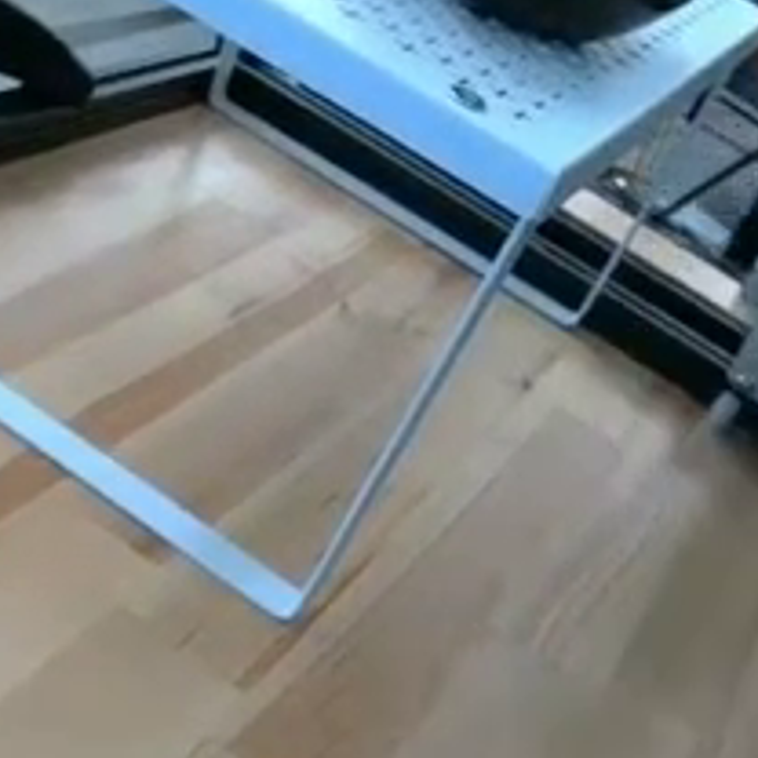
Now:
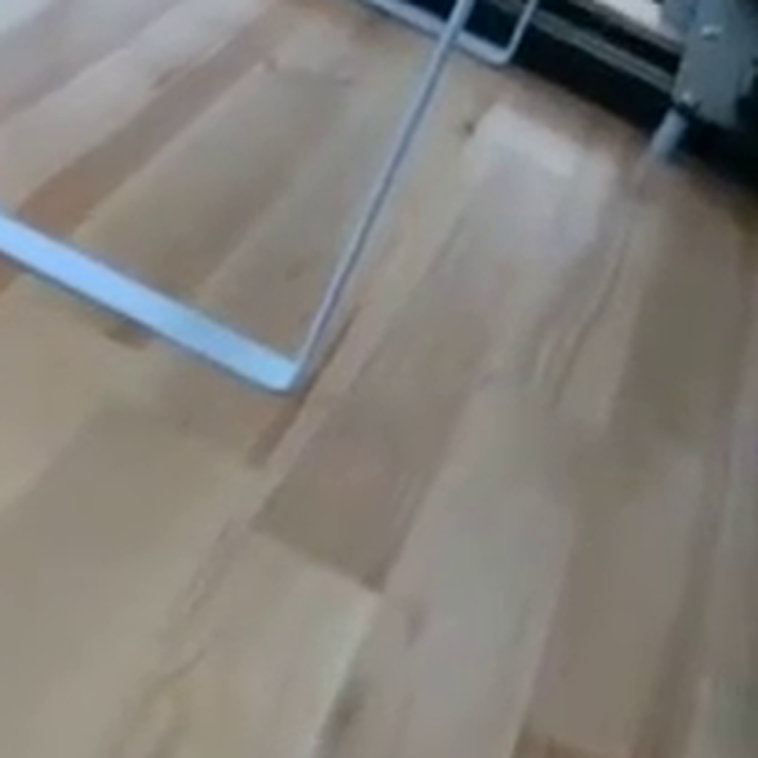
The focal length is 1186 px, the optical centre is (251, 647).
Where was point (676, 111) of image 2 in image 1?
[730, 390]
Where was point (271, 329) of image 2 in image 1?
[287, 558]
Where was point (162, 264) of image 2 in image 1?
[198, 484]
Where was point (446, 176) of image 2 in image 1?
[493, 428]
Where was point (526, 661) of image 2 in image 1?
out of view
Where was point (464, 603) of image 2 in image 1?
out of view
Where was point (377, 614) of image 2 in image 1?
out of view
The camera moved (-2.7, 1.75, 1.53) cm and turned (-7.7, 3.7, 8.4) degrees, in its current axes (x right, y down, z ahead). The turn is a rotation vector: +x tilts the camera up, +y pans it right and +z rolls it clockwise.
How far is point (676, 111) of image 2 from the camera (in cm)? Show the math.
Match in image 1: (730, 390)
Lens distortion: small
Corrected for the turn = (730, 390) rotated by (7.7, -3.7, -8.4) degrees = (607, 161)
Disparity in x = 607 - 676 = -69 px
Pixels from centre = 607 - 251 = 356 px
Depth = (focal length * move right - pixels from centre * move ahead) / disparity = (1186 * (-2.7) - 356 * 1.53) / (-69) = (-3202.2 - 544.68) / (-69) = -3746.88 / (-69) = 54.3 cm
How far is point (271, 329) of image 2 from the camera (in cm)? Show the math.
Match in image 1: (287, 558)
Lens distortion: small
Corrected for the turn = (287, 558) rotated by (7.7, -3.7, -8.4) degrees = (185, 397)
Disparity in x = 185 - 271 = -86 px
Pixels from centre = 185 - 251 = -66 px
Depth = (focal length * move right - pixels from centre * move ahead) / disparity = (1186 * (-2.7) - (-66) * 1.53) / (-86) = (-3202.2 - (-100.98)) / (-86) = -3101.22 / (-86) = 36.1 cm
